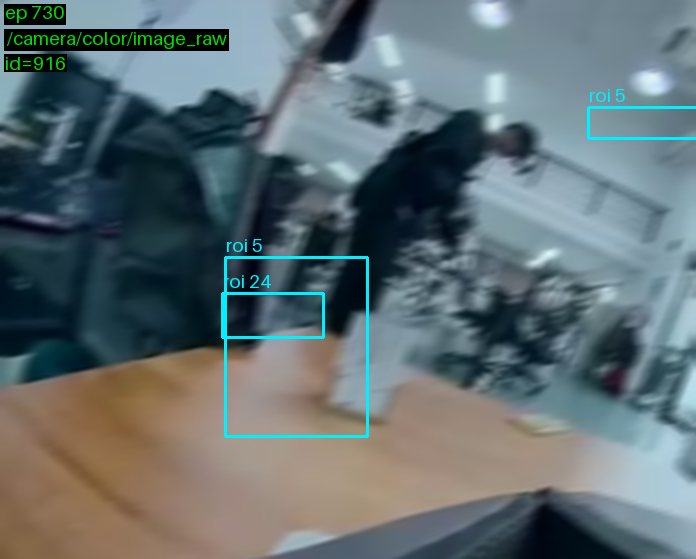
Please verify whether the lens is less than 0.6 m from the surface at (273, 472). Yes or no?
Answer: Yes.
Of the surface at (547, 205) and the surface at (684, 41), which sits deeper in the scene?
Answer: The surface at (547, 205).
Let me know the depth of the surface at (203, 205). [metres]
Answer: Roughly 0.72 m.
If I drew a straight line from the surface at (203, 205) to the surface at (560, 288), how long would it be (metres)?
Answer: Roughly 1.61 m.
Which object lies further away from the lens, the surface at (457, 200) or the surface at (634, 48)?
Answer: The surface at (634, 48).
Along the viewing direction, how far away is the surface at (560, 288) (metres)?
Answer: Roughly 1.68 m.
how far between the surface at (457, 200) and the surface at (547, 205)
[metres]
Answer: Roughly 4.53 m.
